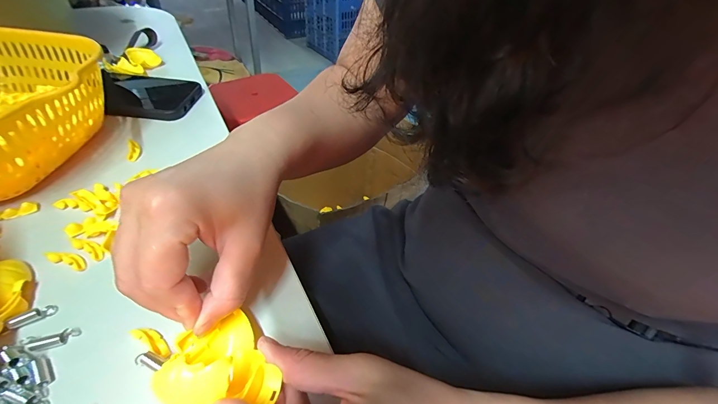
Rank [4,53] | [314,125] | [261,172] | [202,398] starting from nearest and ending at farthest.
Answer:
[202,398] → [261,172] → [314,125] → [4,53]

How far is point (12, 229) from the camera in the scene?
25.9cm

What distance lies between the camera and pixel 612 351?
0.817ft

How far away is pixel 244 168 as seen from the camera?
0.20 metres

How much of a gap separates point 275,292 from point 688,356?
30.9 centimetres

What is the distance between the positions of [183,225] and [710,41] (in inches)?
8.92

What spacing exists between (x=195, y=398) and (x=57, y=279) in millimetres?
156

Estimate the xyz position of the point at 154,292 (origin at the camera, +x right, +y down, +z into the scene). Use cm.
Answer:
(-10.3, 4.6, 16.6)

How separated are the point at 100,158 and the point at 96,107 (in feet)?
0.16

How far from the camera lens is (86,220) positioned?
264 millimetres

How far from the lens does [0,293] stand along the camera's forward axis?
0.21 m

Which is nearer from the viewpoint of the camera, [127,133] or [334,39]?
[127,133]

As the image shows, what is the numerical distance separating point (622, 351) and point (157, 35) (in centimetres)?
68.7

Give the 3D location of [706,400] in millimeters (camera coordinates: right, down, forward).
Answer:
(203, 116, 192)

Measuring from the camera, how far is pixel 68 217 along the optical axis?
0.893 ft

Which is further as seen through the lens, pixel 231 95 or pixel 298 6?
pixel 298 6

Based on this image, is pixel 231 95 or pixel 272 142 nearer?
pixel 272 142

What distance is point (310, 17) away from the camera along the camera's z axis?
229.8cm

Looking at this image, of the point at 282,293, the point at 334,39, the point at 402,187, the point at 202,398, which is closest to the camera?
the point at 202,398

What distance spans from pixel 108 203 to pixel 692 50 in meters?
0.37

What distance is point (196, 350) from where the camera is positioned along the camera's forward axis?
19.4 centimetres

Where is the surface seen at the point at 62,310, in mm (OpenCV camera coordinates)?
(-196, 72, 218)

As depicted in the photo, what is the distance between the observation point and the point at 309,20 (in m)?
2.31
